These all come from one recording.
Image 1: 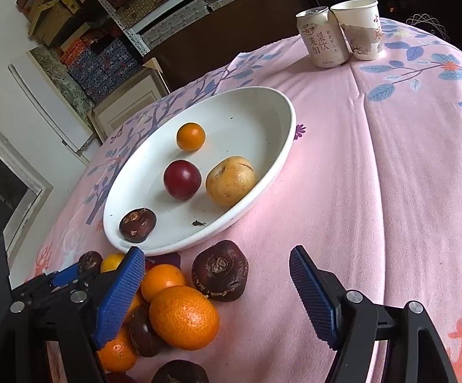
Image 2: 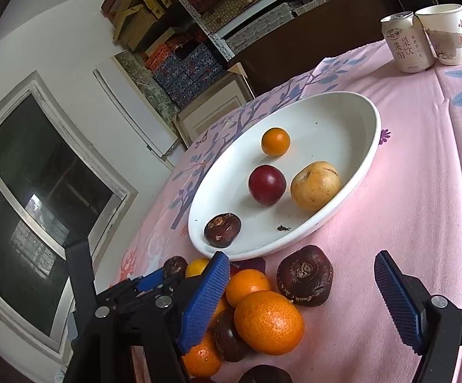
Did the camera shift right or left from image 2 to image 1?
right
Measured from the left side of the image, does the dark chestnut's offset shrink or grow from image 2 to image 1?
shrink
